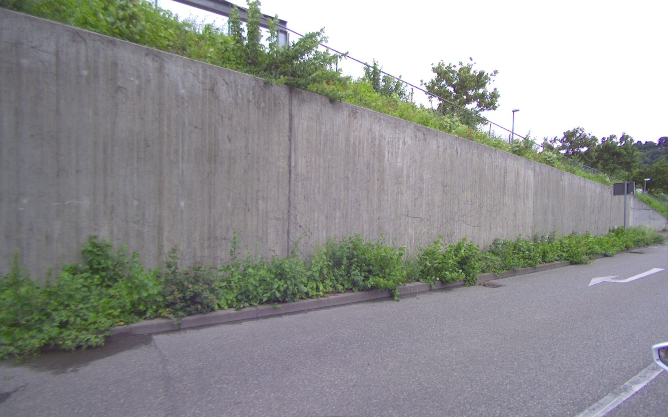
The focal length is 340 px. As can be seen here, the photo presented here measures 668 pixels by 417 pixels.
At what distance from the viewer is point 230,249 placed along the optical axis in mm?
5435

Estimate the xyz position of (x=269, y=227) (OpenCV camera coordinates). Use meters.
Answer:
(-1.25, 0.29, 6.40)

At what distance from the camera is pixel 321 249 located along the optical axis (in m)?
5.57

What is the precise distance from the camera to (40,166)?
4.63m

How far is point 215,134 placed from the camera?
5.78 meters

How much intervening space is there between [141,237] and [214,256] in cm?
115

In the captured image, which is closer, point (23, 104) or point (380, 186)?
point (23, 104)

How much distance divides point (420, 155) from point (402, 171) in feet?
2.56

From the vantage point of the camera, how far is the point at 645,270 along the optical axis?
903 centimetres

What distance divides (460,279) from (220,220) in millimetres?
5015

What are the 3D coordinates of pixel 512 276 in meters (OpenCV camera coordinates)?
(4.16, 1.48, 8.09)

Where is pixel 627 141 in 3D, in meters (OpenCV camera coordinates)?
(30.90, -7.08, 36.36)

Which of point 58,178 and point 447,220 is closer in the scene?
point 58,178

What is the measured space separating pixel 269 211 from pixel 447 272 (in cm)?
394

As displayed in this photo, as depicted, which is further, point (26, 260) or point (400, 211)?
point (400, 211)

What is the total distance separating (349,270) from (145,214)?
11.2ft

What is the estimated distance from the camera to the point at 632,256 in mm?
11748

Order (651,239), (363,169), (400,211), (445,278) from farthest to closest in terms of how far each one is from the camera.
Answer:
(651,239) > (400,211) > (363,169) > (445,278)

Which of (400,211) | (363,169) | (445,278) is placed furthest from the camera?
(400,211)

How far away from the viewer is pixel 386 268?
6341mm

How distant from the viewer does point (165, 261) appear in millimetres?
4618

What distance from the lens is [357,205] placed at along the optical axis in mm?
7588

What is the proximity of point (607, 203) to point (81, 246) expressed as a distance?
23320 mm
